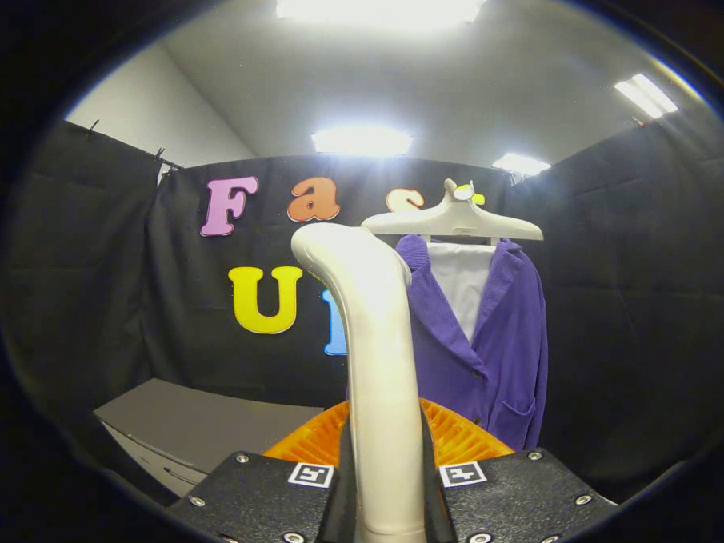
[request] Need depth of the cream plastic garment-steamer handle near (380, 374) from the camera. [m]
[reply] 0.105 meters.
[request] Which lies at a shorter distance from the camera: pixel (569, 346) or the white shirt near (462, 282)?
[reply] The white shirt near (462, 282).
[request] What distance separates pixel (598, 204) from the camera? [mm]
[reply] 580 millimeters.
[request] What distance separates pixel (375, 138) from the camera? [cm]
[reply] 260.2 centimeters.
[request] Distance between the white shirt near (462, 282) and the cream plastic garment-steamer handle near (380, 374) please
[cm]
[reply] 37.9 centimeters.
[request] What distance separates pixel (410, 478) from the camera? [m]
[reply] 0.067 meters.
